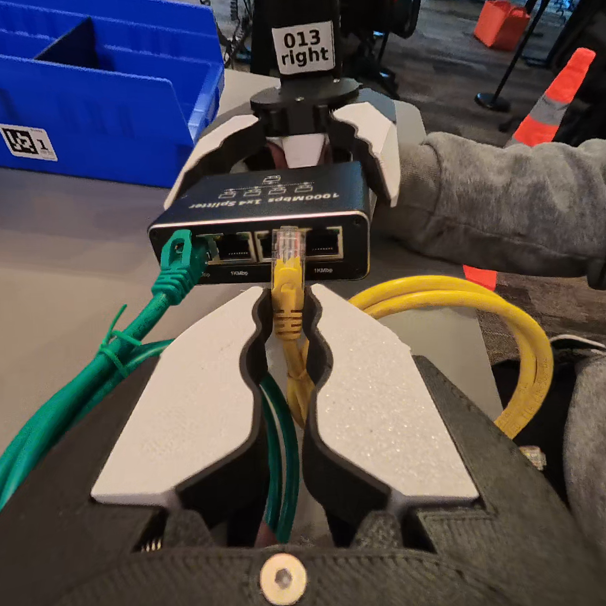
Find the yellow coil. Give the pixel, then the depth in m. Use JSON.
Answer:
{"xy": [541, 363], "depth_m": 0.152}

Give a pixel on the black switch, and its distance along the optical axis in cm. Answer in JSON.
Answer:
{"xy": [265, 214], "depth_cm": 13.7}

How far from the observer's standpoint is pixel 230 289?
0.299m

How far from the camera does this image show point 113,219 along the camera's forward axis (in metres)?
0.329

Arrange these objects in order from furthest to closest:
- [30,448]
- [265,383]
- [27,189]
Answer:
[27,189] > [265,383] > [30,448]

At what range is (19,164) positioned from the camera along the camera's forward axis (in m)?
0.346

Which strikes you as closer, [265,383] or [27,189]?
[265,383]

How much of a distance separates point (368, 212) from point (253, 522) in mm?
159

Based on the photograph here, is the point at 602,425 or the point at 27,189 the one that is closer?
the point at 602,425

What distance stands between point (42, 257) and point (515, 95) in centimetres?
359.5

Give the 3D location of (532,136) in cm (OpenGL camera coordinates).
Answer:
(65.3, 47.4, -113.3)

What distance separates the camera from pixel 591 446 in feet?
0.828

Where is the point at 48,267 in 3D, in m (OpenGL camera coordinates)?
(-0.199, 0.026, -0.280)

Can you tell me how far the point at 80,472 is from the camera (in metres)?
0.063

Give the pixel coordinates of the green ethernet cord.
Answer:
(174, 262)

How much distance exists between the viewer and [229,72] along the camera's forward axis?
584 millimetres

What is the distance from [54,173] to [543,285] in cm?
168.9

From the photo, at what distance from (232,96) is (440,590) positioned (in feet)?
1.942

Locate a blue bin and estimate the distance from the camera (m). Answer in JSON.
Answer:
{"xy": [25, 70], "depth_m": 0.278}

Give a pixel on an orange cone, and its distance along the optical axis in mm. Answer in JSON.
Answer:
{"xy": [558, 94], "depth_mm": 1071}

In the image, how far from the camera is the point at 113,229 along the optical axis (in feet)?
1.049

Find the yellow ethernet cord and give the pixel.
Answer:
(286, 291)

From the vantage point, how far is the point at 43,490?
0.060 m
